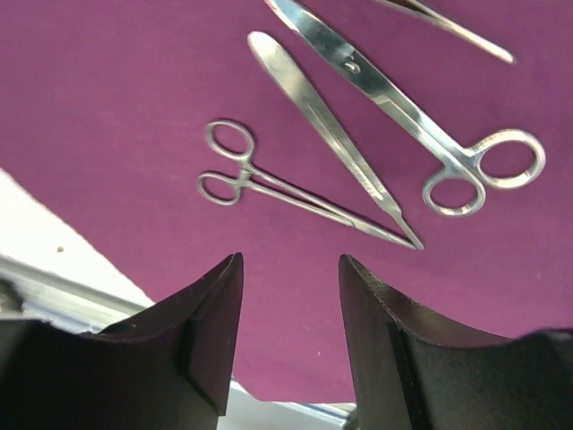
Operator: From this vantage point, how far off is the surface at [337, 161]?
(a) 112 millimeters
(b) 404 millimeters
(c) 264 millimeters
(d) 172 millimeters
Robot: d
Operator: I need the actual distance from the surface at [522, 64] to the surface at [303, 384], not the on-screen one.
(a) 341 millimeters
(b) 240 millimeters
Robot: a
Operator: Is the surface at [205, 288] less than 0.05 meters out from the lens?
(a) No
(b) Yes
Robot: a
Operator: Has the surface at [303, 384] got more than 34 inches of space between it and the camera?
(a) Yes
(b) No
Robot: b
